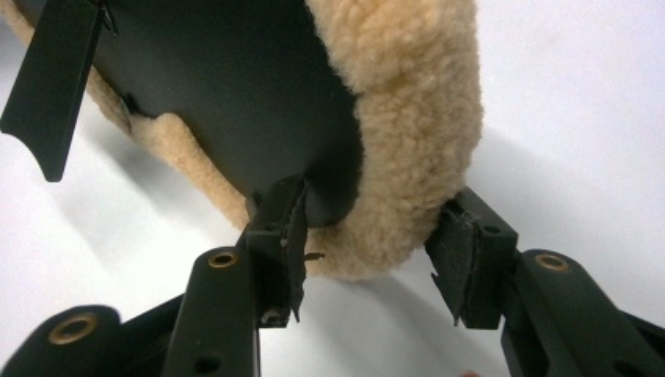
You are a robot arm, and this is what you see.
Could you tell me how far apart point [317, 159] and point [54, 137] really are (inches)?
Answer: 4.4 in
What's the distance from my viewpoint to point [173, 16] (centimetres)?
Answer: 9.7 cm
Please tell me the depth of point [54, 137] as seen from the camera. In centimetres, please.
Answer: 13.2 cm
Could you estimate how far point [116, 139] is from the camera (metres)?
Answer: 0.199 m
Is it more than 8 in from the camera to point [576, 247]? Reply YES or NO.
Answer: NO
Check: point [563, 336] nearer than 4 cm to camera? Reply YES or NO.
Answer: NO
